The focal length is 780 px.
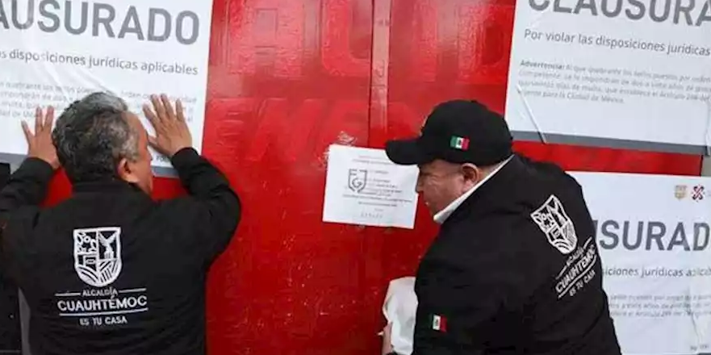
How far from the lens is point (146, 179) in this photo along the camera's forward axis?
161 cm

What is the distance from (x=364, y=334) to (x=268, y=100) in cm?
61

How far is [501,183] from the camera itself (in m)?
1.51

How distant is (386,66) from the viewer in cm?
178

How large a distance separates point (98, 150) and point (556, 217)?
90cm

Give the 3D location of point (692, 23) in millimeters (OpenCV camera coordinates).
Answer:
(802, -367, 1880)

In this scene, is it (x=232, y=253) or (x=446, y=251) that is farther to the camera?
(x=232, y=253)

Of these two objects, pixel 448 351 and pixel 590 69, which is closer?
pixel 448 351

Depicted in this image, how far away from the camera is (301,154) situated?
180cm

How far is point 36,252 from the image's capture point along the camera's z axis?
1470 mm

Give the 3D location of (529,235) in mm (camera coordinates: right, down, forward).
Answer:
(323, 109, 1471)

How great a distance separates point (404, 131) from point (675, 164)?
0.69 m

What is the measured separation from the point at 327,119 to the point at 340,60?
136mm

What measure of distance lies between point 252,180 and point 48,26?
1.84 feet

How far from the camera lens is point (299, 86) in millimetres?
1774

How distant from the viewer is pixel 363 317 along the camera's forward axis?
1897mm

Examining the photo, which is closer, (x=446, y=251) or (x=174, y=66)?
(x=446, y=251)

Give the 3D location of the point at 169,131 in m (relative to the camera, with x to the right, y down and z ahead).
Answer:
(-0.42, -0.10, 1.75)

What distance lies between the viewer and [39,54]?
170 centimetres

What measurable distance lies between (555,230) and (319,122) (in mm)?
588

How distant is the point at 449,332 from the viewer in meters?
1.42
